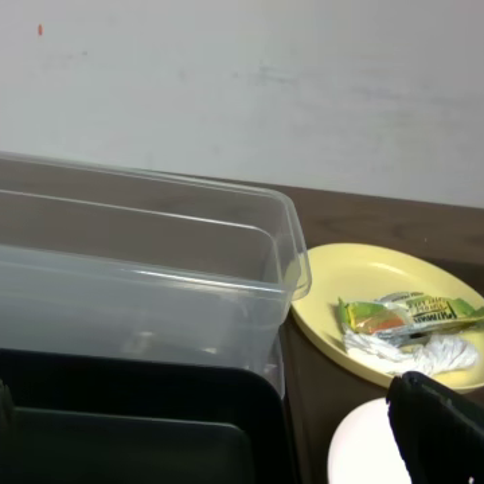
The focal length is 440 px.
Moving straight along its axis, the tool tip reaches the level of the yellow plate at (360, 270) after 12.0 inches.
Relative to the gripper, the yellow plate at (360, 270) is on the right.
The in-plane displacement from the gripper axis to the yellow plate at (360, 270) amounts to 6.3 inches right and 5.6 inches down.
